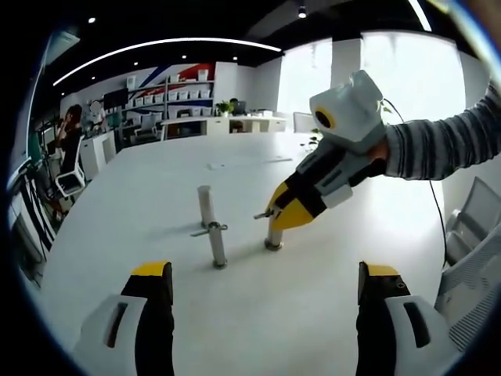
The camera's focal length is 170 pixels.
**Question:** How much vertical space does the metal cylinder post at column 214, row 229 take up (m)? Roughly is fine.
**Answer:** about 0.06 m

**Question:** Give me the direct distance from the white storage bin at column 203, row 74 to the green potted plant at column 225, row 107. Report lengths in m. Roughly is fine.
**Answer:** about 2.36 m

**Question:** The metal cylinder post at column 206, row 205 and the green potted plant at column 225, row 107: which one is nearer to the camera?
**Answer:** the metal cylinder post

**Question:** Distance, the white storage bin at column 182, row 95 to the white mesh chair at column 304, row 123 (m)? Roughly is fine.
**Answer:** about 4.04 m

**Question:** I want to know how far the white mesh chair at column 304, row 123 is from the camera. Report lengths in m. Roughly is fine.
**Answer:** about 1.64 m

